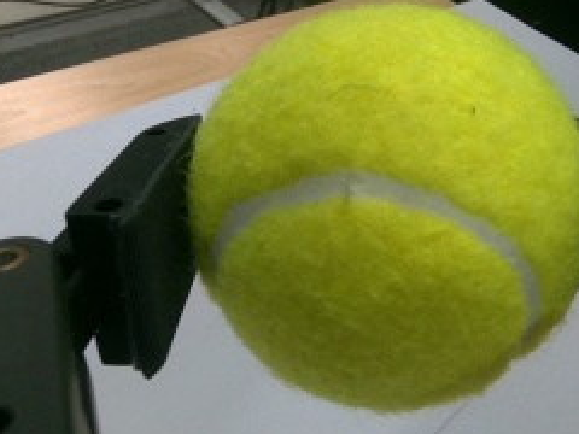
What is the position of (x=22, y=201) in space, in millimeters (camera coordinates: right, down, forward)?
(-157, -10, 327)

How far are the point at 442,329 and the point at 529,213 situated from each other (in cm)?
2.0

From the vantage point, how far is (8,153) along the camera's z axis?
0.35 m

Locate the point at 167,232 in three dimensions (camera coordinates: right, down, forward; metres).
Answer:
(-0.020, 0.003, 0.090)

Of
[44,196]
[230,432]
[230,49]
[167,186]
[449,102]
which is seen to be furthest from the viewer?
[230,49]

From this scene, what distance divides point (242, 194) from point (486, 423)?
22.9 centimetres

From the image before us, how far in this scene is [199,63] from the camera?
48.5 centimetres

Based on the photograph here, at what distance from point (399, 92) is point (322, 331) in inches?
1.41

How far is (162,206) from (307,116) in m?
0.03

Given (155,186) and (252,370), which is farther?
(252,370)

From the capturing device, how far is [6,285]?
0.07 m

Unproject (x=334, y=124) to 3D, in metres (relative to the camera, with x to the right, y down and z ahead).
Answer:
(0.006, -0.013, 0.070)

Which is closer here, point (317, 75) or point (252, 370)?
point (317, 75)

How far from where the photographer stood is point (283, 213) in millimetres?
74

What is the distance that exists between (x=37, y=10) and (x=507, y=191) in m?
2.01

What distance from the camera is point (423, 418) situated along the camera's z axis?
0.25 meters

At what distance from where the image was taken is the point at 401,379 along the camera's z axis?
7.8cm

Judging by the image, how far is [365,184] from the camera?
0.07m

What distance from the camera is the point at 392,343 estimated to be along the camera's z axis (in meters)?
0.07

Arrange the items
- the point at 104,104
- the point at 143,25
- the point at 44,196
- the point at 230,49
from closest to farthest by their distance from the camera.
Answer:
the point at 44,196 → the point at 104,104 → the point at 230,49 → the point at 143,25

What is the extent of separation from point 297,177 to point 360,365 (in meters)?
0.03

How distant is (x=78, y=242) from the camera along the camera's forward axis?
0.259 feet

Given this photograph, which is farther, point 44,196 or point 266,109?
point 44,196
